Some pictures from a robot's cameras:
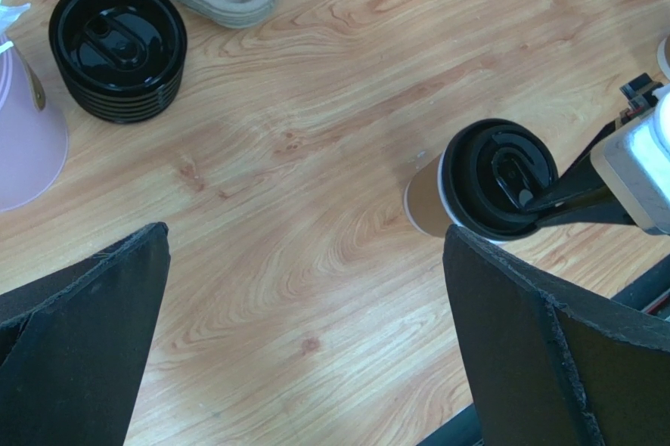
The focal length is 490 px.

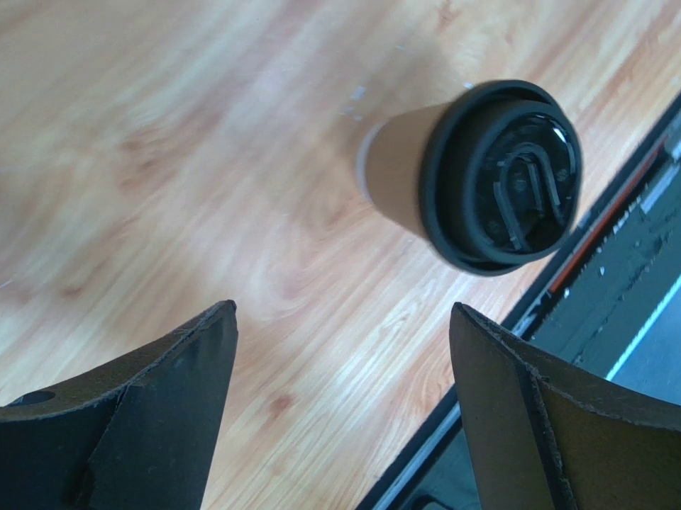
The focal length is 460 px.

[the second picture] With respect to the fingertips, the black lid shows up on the right side of the frame.
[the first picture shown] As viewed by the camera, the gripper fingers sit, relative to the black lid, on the right.
